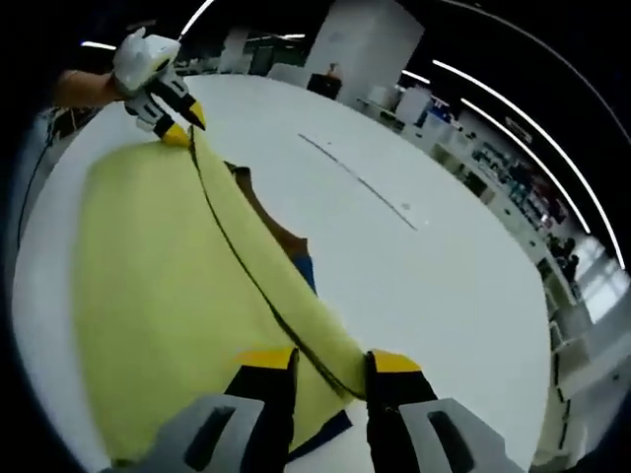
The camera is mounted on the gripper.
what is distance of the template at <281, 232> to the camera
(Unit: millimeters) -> 175mm
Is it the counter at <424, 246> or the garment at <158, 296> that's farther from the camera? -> the counter
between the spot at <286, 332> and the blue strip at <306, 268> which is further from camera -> the blue strip at <306, 268>
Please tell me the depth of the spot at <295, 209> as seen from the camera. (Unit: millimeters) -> 207mm
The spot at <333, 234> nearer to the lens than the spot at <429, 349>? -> no
